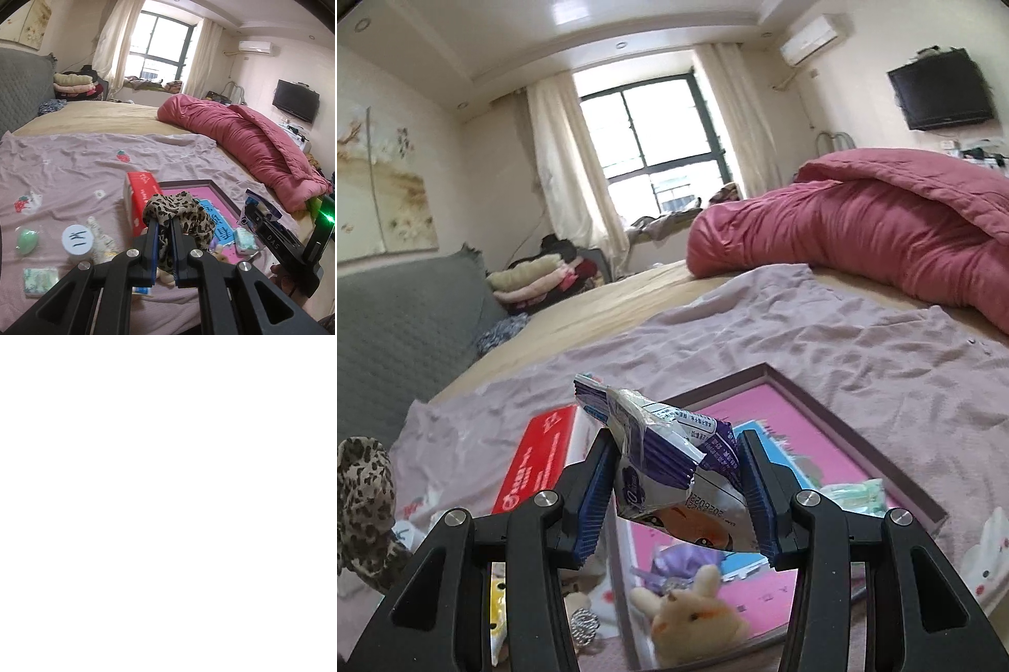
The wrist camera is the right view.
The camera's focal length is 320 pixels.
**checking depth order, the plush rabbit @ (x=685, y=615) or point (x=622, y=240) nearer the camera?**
plush rabbit @ (x=685, y=615)

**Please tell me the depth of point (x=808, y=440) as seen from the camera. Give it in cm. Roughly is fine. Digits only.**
29

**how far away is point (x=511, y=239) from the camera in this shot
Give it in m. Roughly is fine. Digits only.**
2.61

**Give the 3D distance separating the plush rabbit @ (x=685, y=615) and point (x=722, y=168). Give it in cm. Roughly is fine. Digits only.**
406

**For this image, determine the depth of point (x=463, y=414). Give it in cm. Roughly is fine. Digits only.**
63

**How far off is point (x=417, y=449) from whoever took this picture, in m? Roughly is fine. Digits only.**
0.52

